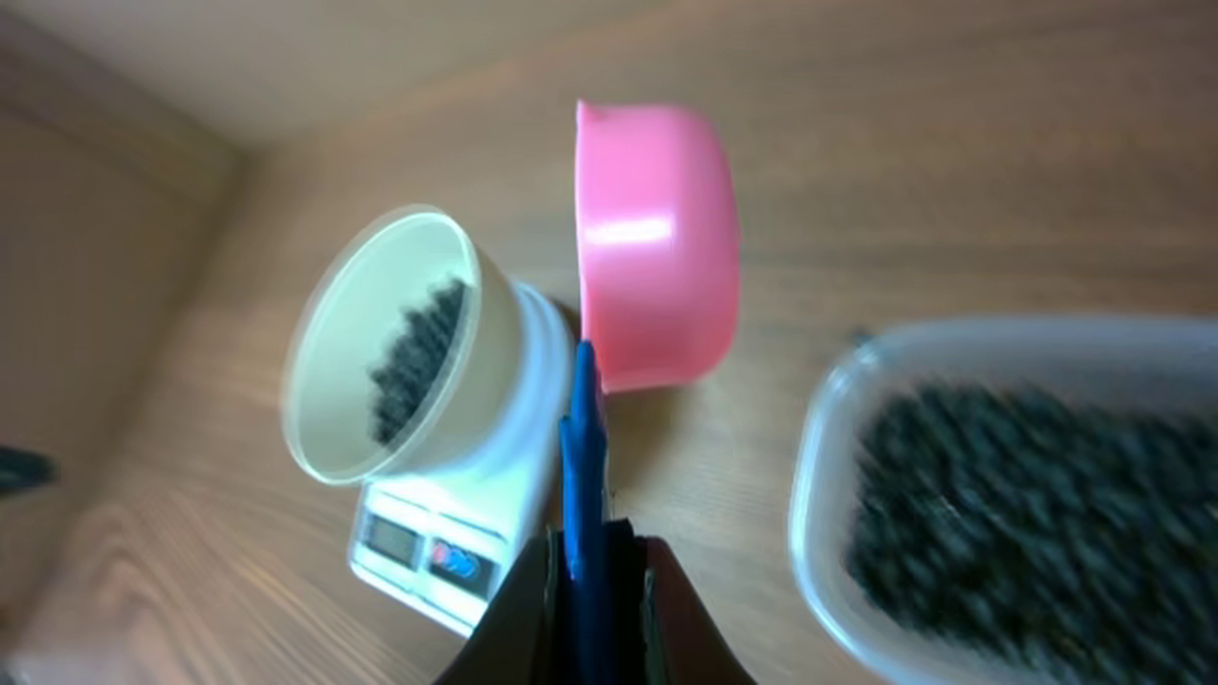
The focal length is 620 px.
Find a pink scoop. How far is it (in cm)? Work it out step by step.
Location: (657, 225)
Edge pixels: (579, 248), (737, 240)
Span in the image = sqrt((737 - 579)^2 + (248 - 240)^2) = 158 px
True span: about 3.4 cm
Depth = focal length * true span / span in the image = 620 * 3.4 / 158 = 13.3 cm
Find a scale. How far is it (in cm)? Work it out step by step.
Location: (450, 516)
Edge pixels: (394, 597), (564, 324)
Span in the image = sqrt((564 - 394)^2 + (597 - 324)^2) = 322 px
True span: about 21.0 cm
Depth = focal length * true span / span in the image = 620 * 21.0 / 322 = 40.4 cm
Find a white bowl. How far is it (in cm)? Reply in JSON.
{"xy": [1123, 362], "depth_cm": 18.6}
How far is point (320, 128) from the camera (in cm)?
82.3
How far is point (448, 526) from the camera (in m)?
0.386
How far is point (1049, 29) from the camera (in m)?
0.294
